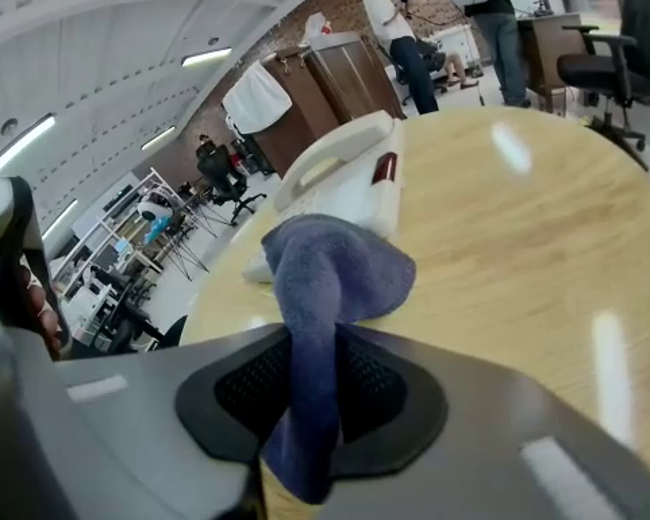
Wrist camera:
**How much distance separates the camera from the phone @ [347, 180]?
Options: 1.7 centimetres | 7.5 centimetres | 15.9 centimetres | 3.6 centimetres**
15.9 centimetres

**How much distance separates the camera from the cloth @ [331, 273]?
Options: 7.6 centimetres | 10.8 centimetres**
10.8 centimetres

**How much distance separates the camera from pixel [452, 277]?
Options: 12.7 centimetres | 6.4 centimetres**
12.7 centimetres

**How much distance separates the camera from pixel [308, 139]?
Options: 385.4 centimetres | 223.8 centimetres | 129.9 centimetres | 75.4 centimetres**
75.4 centimetres

**How much distance separates the camera from pixel [153, 199]?
Options: 414.5 centimetres | 188.8 centimetres**
188.8 centimetres

**How much distance separates the camera from pixel [484, 219]?
Options: 21.2 centimetres | 52.9 centimetres | 33.5 centimetres | 13.4 centimetres**
13.4 centimetres

**Of pixel [483, 184] and pixel [392, 178], which lies nearer to the camera?
Options: pixel [483, 184] | pixel [392, 178]**
pixel [392, 178]

**how far apart the cloth @ [331, 273] and pixel [153, 199]
Options: 66.5 centimetres | 107.3 centimetres | 278.8 centimetres | 172.9 centimetres**
278.8 centimetres

